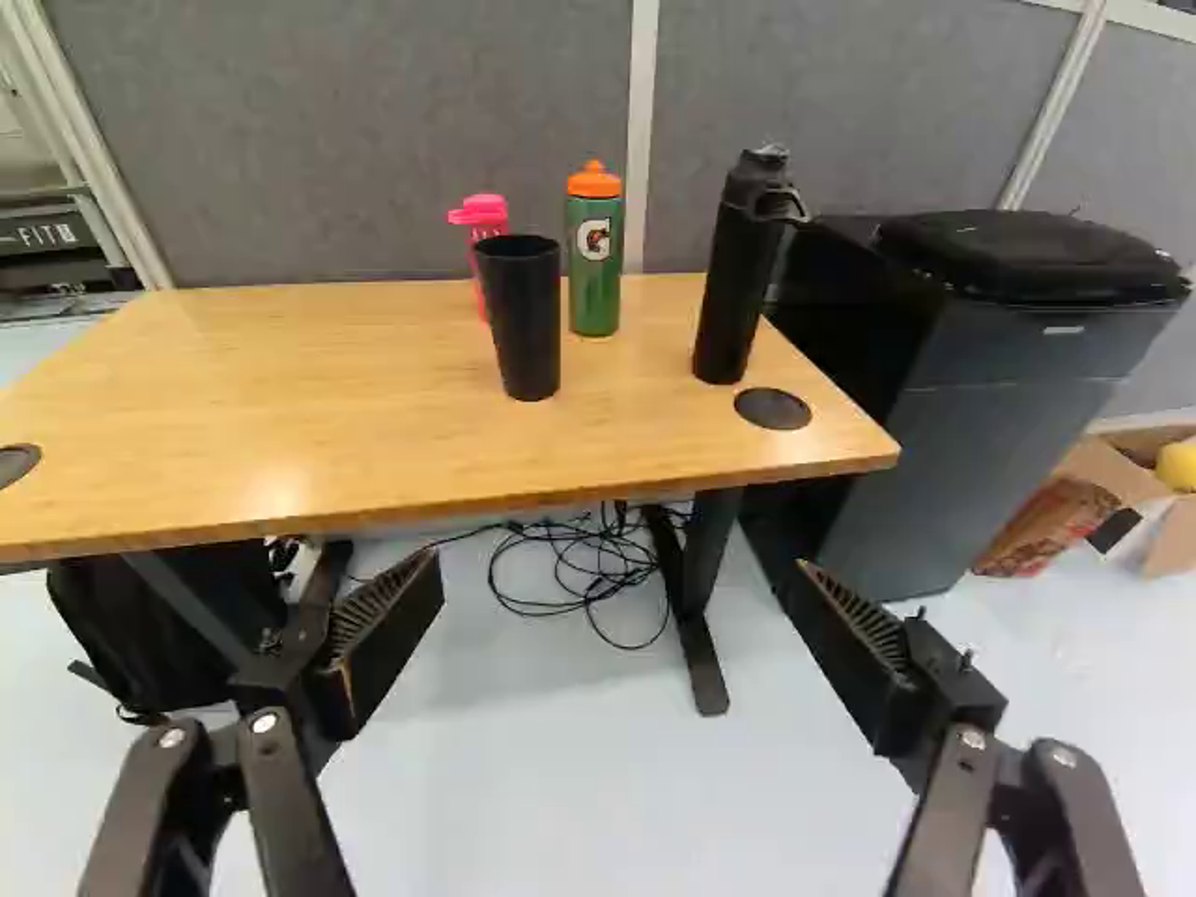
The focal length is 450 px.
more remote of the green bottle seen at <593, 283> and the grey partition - The grey partition.
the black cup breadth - 8.0 cm.
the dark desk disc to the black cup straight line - 31.2 cm.
